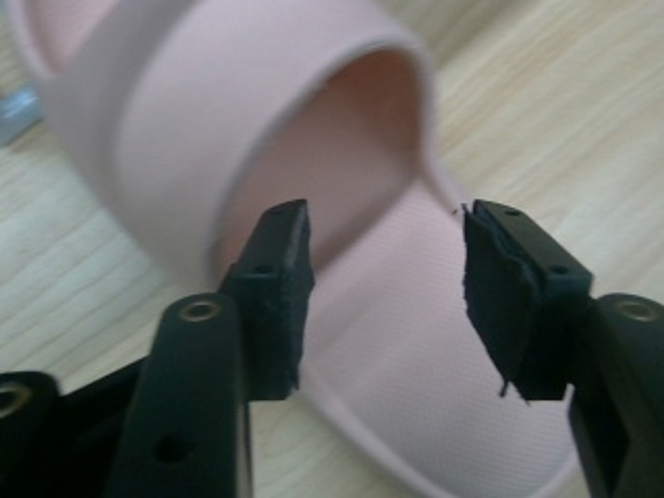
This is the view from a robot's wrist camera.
Q1. Estimate depth: point (36,202). In centimeters, please. Just the number.
A1. 17.8

Q2. Estimate the distance between the camera and point (42,312). In centimeters, please. Just the number.
A2. 17.4

Q3. Please tell me the depth of point (646,204) as seen from the camera. In centimeters, please. Just the number.
A3. 18.2

